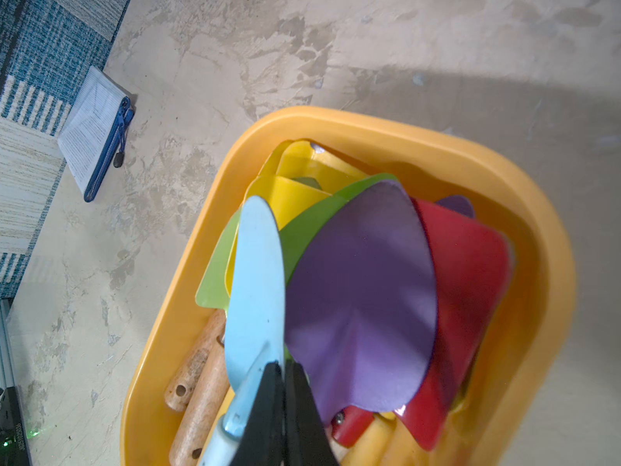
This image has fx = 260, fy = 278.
**Question:** quick q: pixel [228, 126] under 50 centimetres from the cam?
**Answer:** yes

**Question:** How far away does pixel [326, 354] sit from the point where this was shot? (Unit: centimetres)
**Answer:** 13.5

**Question:** Pixel [526, 131] is less than 30 centimetres from camera, true?
**Answer:** yes

**Question:** Give me the depth of pixel [47, 326]. (Unit: centimetres)
**Answer:** 38.8

**Question:** depth of pixel [540, 351]
(Unit: centimetres)
**Answer:** 8.8

**Question:** Pixel [526, 130] and pixel [380, 148]: which of them is farther from the lens?
**Answer:** pixel [526, 130]

**Question:** Let me check the distance from pixel [540, 351] to pixel [526, 130]. (Unit: centimetres)
**Answer:** 11.9

